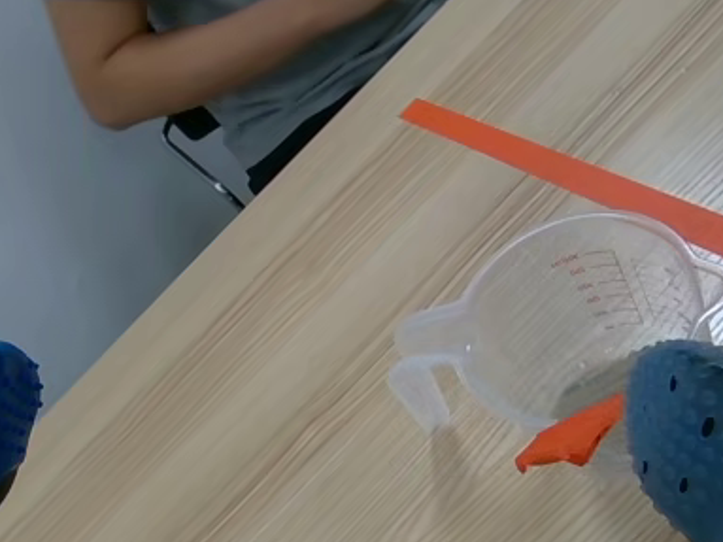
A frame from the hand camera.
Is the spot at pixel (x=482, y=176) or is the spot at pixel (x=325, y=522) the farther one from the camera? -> The spot at pixel (x=482, y=176)
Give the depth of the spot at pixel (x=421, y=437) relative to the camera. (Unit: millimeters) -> Approx. 387 millimetres
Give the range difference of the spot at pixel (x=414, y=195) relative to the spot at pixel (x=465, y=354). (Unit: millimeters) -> Approx. 198 millimetres
